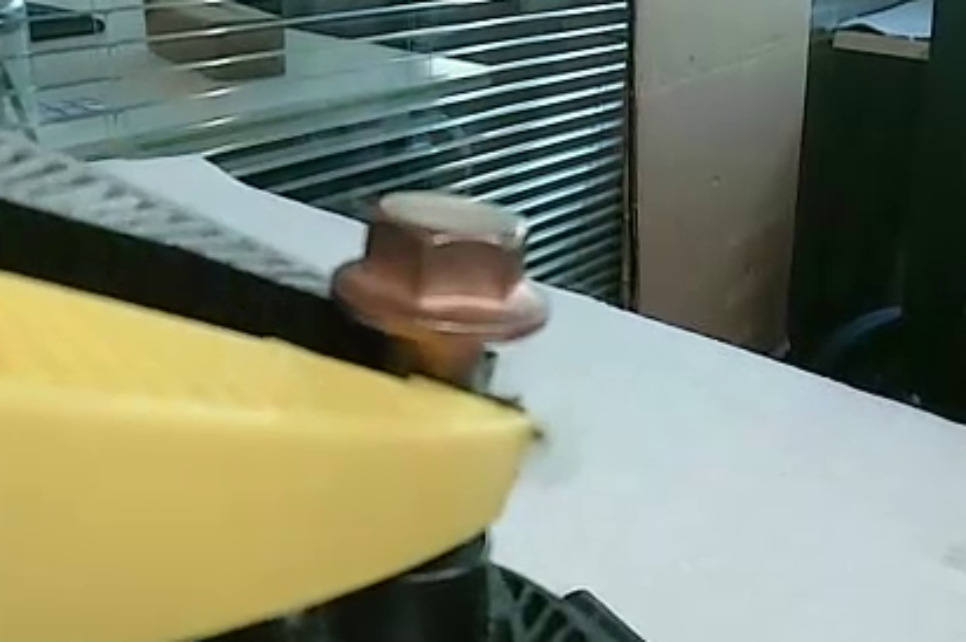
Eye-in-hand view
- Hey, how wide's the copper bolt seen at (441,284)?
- 17 mm
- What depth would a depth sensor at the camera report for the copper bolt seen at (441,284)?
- 91 mm
